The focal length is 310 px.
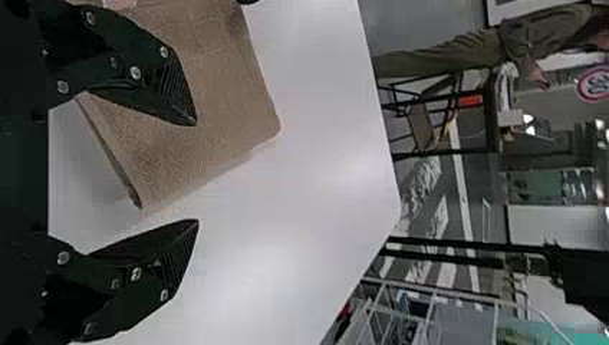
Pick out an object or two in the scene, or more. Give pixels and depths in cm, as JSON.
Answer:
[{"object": "towel", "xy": [216, 92], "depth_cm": 31.9}]

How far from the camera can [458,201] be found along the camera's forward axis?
5.018m

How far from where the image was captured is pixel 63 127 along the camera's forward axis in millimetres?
242

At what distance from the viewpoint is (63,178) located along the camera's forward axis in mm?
240

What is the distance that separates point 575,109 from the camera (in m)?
5.419

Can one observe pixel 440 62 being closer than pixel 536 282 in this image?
Yes

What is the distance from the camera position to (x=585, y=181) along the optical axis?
702.2 centimetres

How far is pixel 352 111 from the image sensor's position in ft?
2.049

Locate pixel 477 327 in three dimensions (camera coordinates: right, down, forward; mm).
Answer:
(914, 846, 1678)

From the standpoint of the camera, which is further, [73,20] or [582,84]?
[582,84]

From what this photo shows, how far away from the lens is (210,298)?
33.9 cm

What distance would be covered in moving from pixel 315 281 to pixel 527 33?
218.9cm

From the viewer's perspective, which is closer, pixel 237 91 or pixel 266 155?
pixel 237 91

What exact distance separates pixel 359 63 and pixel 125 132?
51.9 centimetres

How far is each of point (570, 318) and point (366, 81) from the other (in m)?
8.887

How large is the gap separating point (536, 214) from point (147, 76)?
31.310ft

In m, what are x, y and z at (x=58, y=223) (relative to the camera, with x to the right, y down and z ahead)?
(-0.191, 0.040, 0.235)

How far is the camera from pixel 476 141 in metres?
5.307
